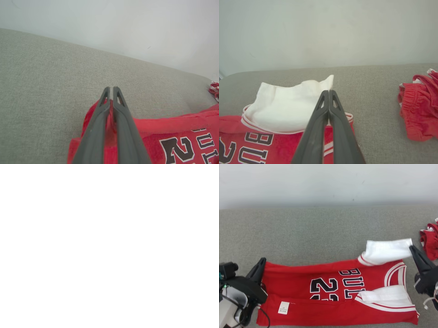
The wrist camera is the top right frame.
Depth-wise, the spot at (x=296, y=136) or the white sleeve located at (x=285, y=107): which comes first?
white sleeve located at (x=285, y=107)
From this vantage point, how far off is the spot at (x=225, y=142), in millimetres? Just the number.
218
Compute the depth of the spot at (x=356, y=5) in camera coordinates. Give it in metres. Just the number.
0.360
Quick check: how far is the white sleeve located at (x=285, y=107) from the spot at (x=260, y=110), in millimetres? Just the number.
36
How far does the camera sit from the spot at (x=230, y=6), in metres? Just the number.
0.495
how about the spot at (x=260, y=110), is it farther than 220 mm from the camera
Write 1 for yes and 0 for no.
0
